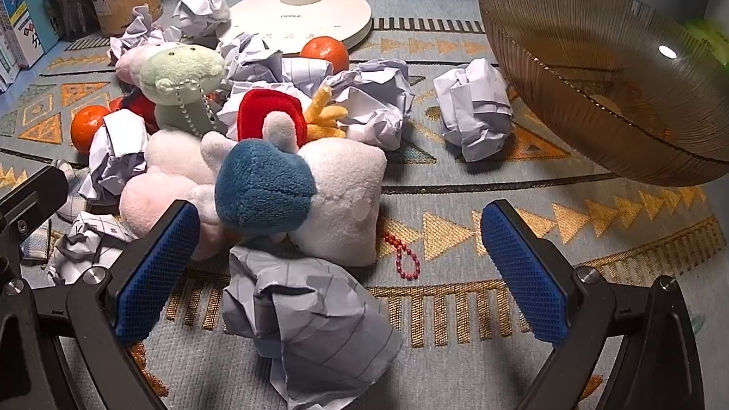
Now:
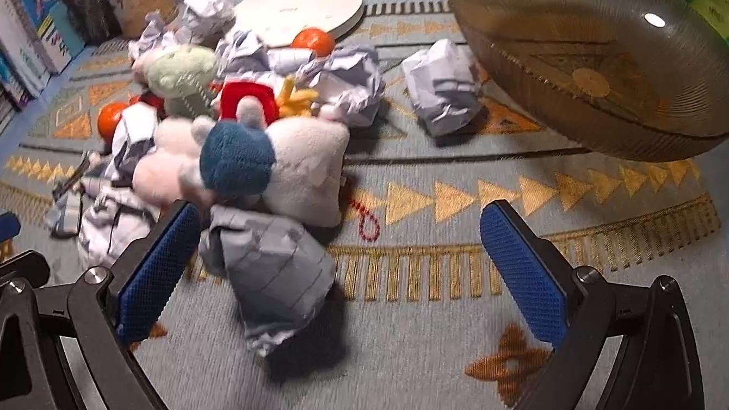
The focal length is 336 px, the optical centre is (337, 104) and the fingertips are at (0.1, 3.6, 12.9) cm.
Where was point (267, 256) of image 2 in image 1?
[335, 321]
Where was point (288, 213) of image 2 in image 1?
[325, 254]
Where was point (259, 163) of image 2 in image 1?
[297, 194]
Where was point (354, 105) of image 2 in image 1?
[390, 126]
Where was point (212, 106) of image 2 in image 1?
[218, 119]
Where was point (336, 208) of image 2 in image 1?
[373, 244]
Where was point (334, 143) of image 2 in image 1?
[377, 170]
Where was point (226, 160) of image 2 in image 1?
[256, 189]
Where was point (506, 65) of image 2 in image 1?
[552, 84]
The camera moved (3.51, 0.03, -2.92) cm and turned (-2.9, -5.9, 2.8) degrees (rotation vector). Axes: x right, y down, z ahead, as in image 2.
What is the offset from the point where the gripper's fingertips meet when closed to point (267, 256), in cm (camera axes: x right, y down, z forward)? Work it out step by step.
Match in image 1: (335, 321)
Lens distortion: large, but it has little effect on this depth
Without the rotation = (335, 321) rotated by (2.9, 5.9, -2.8) degrees = (379, 298)
Parallax in x = 379 − 267 = 112 px
Pixels from centre = 379 − 337 = 42 px
Depth = (focal length × move right − pixels from centre × move ahead) ÷ parallax = (336 × 3.51 − 42 × (-2.92)) ÷ 112 = (1179.36 − (-122.64)) ÷ 112 = 1302 ÷ 112 = 11.6 cm
Right of the camera ≈ -2.6 cm
Down from the camera ≈ 5.8 cm
From the fingertips = (right, down, depth) − fingertips = (-2.6, 5.8, 11.6) − (0.1, 3.6, 12.9) = (-2.7, 2.2, -1.3) cm
Between the fingers? maybe
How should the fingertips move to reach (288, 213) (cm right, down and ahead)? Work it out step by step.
Match in image 1: (325, 254)
Lens distortion: small
Without the rotation = (325, 254) rotated by (2.9, 5.9, -2.8) degrees = (366, 234)
Parallax in x = 366 − 288 = 78 px
Pixels from centre = 366 − 337 = 29 px
Depth = (focal length × move right − pixels from centre × move ahead) ÷ parallax = (336 × 3.51 − 29 × (-2.92)) ÷ 78 = (1179.36 − (-84.68)) ÷ 78 = 1264.04 ÷ 78 = 16.2 cm
Right of the camera ≈ -2.5 cm
Down from the camera ≈ 5.5 cm
From the fingertips = (right, down, depth) − fingertips = (-2.5, 5.5, 16.2) − (0.1, 3.6, 12.9) = (-2.6, 1.9, 3.3) cm
Between the fingers? no
